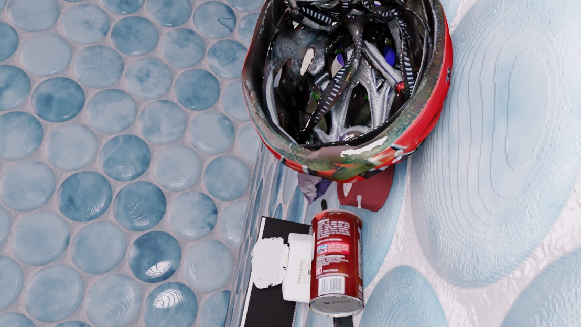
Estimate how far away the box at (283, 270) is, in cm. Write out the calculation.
Edge pixels: (292, 232), (292, 301)
True span: about 12.0 cm
Span in the image = 301 - 232 = 69 px
Focal length: about 480 px
Depth = focal length * true span / span in the image = 480 * 12.0 / 69 = 83.5 cm
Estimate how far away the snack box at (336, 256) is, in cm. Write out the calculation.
Edge pixels: (336, 209), (336, 317)
True span: about 14.2 cm
Span in the image = 317 - 209 = 108 px
Depth = focal length * true span / span in the image = 480 * 14.2 / 108 = 63.1 cm
